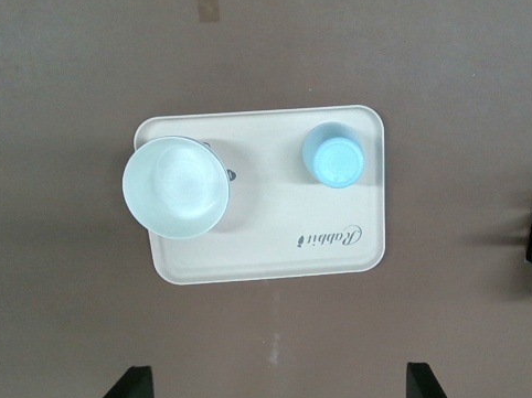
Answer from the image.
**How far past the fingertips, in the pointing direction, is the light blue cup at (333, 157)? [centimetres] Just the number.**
30.0

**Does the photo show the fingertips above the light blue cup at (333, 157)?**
no

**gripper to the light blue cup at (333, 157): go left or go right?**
right

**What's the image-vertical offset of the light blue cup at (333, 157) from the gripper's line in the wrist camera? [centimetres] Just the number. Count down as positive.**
-9.4

